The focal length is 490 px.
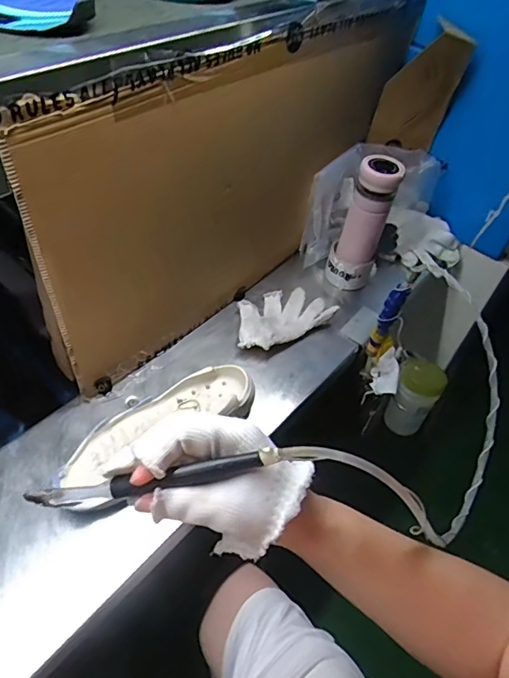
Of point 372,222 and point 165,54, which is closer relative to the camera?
point 165,54

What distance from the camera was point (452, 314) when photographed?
42.77 inches

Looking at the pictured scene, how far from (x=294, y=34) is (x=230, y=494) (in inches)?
22.36

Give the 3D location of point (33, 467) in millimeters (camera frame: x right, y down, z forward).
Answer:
(-277, 162, 617)

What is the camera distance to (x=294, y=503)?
30.8 centimetres

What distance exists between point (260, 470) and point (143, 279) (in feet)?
1.484

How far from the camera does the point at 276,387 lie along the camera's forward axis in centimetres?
75.1

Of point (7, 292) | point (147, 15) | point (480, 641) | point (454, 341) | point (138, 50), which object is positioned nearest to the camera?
point (480, 641)

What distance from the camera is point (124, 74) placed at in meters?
0.458

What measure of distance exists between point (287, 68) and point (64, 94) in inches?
12.57

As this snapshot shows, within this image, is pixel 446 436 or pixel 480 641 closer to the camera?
pixel 480 641

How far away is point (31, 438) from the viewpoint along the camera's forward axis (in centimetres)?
64.4

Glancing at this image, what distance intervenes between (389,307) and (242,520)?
20.03 inches

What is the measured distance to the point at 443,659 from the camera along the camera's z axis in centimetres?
34.7

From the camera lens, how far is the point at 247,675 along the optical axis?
0.587 m

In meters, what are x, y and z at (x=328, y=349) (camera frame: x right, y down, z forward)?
(0.121, 0.017, 0.801)

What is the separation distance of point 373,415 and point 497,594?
554 millimetres

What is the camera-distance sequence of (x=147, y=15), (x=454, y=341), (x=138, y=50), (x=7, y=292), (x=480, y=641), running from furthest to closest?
1. (x=454, y=341)
2. (x=7, y=292)
3. (x=147, y=15)
4. (x=138, y=50)
5. (x=480, y=641)

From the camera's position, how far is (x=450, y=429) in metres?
1.139

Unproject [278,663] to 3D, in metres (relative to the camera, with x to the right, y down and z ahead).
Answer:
(0.028, 0.386, 0.585)

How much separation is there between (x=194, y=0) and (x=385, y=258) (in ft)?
1.923

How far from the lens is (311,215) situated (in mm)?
856

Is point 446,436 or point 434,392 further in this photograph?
point 446,436
